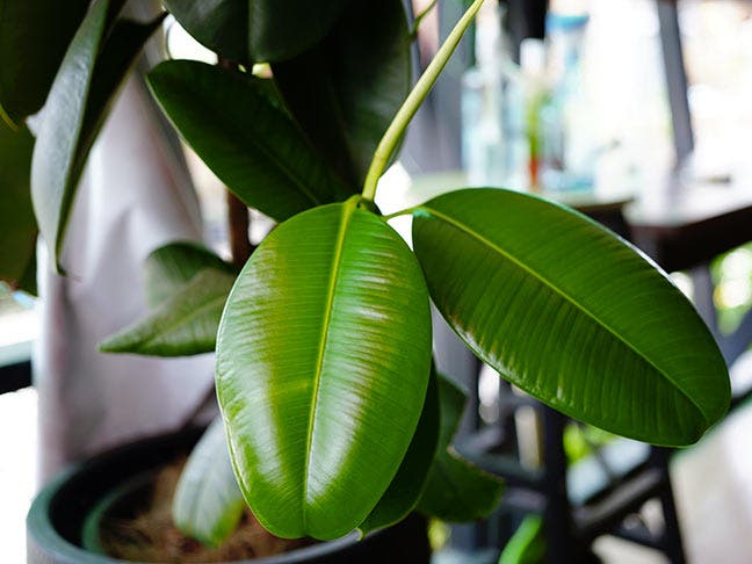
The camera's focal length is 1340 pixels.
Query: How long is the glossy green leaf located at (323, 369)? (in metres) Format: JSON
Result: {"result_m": 0.180}
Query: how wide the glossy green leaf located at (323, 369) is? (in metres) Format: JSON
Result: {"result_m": 0.111}
